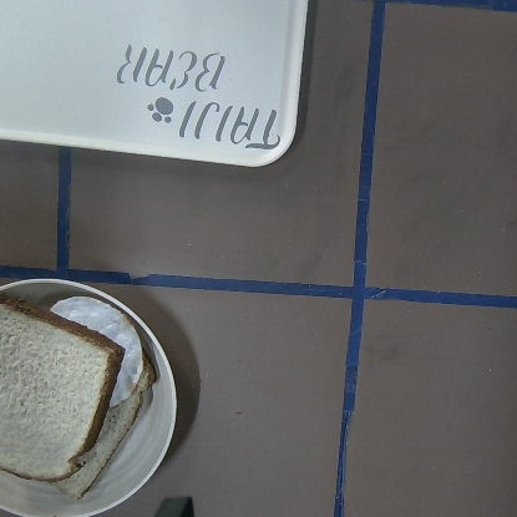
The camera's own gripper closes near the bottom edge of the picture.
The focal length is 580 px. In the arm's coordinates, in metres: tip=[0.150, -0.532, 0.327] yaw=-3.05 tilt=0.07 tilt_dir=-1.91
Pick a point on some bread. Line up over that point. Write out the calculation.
Bread: pixel (49, 371)
Where the gripper would land: (328, 347)
Error right in the picture ≈ -0.215 m
Error up in the picture ≈ -0.007 m
Picture right, in the arm's axes = (cos(yaw), sin(yaw)) = (cos(-3.05), sin(-3.05)) = (-0.996, -0.091)
Picture up, in the arm's axes = (-sin(yaw), cos(yaw)) = (0.091, -0.996)
Move = error right × picture right + error up × picture up = -0.215 × (-0.996, -0.091) + (-0.007) × (0.091, -0.996) = (0.214, 0.027) m
Goal = tip + move = (0.150, -0.532) + (0.214, 0.027) = (0.364, -0.505) m
Length of the move = √(0.214² + 0.027²) = 0.216 m
Lined up before moving (within 0.02 m)? 0.216 ≥ 0.02, so no
